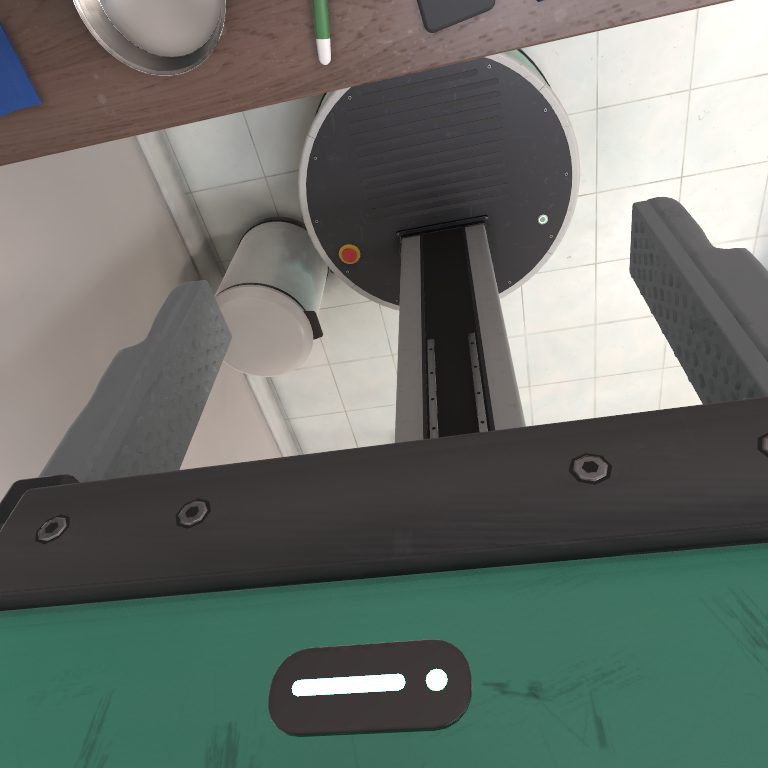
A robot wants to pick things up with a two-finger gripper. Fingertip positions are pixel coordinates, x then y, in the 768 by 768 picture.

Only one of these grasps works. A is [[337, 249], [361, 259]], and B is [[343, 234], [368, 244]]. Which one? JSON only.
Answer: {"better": "A", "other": "misses"}

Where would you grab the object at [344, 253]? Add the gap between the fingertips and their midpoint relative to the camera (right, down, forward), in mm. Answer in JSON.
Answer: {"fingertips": [[337, 251], [362, 256]], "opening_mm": 56, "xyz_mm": [-76, -285, 1328]}

